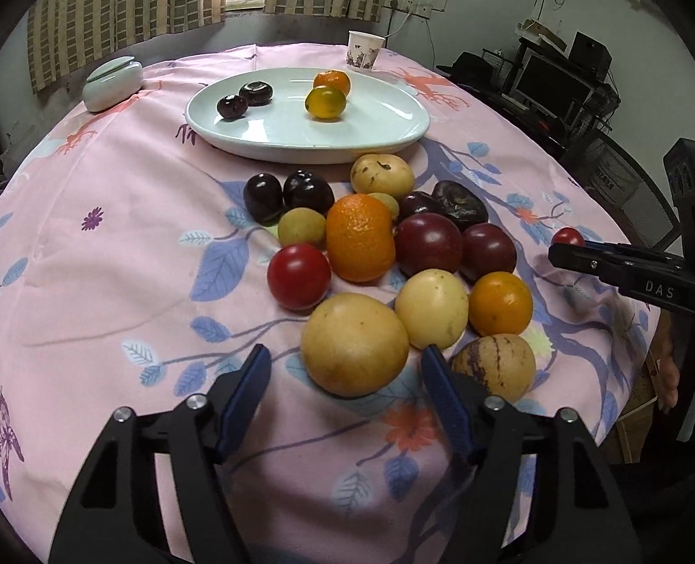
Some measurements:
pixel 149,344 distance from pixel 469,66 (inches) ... 58.0
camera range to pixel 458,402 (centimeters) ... 7.7
